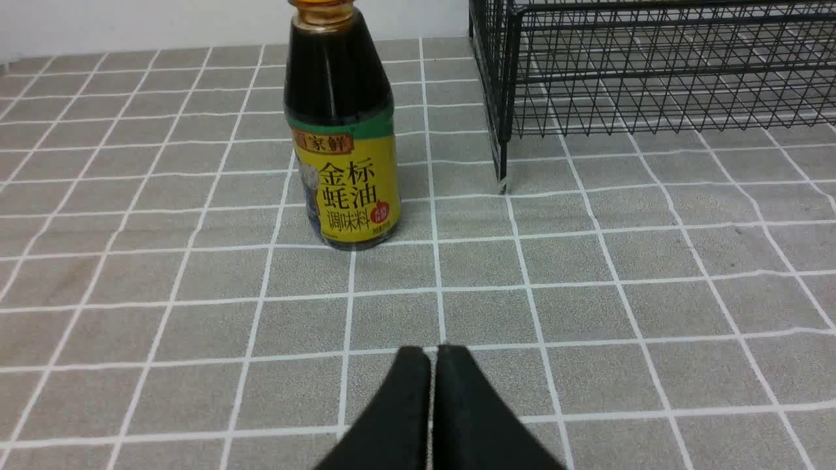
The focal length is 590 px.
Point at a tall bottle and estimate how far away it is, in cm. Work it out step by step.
Position in the image: (337, 90)
Edge pixels: (291, 126), (392, 120)
Apparent size = sqrt((392 - 291)**2 + (126 - 120)**2) = 101 px
Physical size ~ 5.2 cm
Depth = focal length * physical size / apparent size = 590 * 5.2 / 101 = 30.4 cm
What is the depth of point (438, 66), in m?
0.531
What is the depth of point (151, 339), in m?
0.305
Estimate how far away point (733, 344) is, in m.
0.293
